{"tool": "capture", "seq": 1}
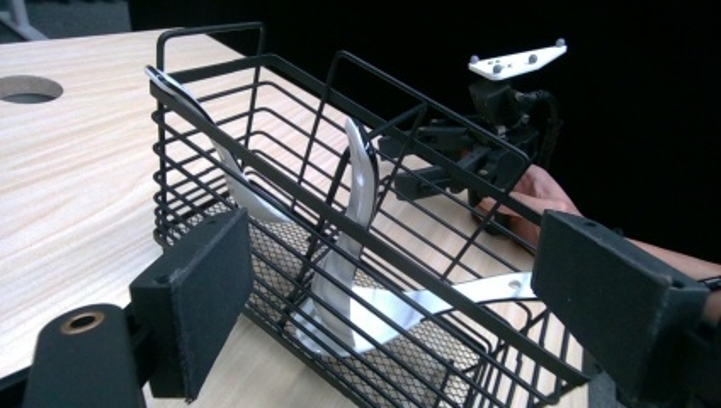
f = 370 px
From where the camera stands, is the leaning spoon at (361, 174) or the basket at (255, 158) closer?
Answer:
the leaning spoon
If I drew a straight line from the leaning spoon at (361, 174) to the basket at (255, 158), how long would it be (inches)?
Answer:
1.9 inches
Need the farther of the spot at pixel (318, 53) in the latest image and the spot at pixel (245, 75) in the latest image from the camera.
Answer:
the spot at pixel (318, 53) in the latest image
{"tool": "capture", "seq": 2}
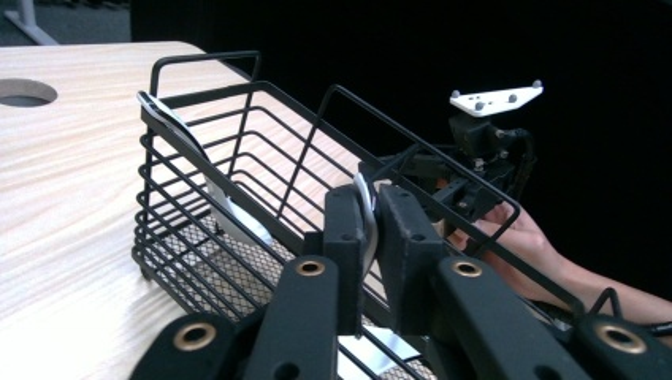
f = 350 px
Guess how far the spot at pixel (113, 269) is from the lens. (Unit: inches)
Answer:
8.6 inches
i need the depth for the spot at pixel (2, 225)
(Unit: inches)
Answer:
8.4 inches
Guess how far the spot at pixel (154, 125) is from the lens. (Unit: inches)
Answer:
5.5 inches
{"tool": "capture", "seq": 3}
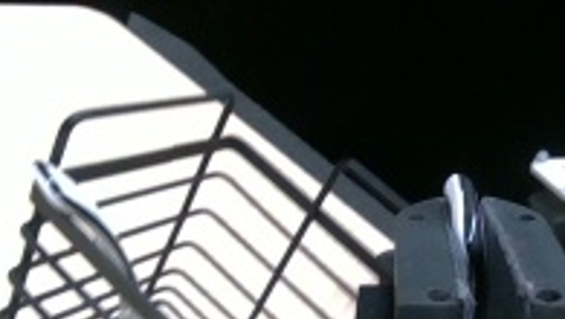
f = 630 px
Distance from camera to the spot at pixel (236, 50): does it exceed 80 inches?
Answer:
nope
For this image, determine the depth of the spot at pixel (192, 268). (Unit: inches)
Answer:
14.4 inches
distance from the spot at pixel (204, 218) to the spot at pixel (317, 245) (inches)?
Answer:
3.0 inches
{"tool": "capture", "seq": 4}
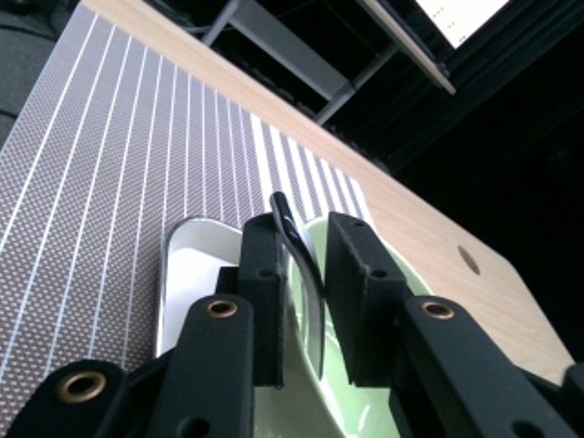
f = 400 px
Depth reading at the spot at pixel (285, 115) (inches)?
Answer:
16.3 inches
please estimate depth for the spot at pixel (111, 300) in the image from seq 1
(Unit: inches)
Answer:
8.3 inches
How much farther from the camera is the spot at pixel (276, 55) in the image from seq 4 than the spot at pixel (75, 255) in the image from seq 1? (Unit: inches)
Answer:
69.6 inches
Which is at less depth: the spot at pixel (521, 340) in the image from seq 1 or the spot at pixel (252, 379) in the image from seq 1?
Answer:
the spot at pixel (521, 340) in the image from seq 1
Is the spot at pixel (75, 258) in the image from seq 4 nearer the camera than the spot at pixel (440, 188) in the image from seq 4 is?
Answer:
yep
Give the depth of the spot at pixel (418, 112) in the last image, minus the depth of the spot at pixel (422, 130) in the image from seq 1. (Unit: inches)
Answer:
89.6 inches
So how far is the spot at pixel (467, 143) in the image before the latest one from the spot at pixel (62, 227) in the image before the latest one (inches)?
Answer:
46.4 inches
